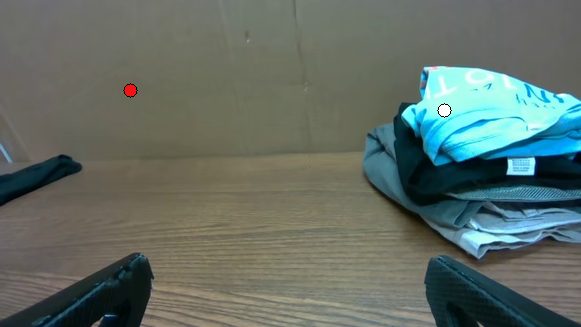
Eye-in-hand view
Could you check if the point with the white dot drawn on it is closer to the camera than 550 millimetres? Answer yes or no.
yes

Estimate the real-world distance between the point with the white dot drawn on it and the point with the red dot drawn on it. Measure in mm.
652 millimetres

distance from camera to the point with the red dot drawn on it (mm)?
678 millimetres

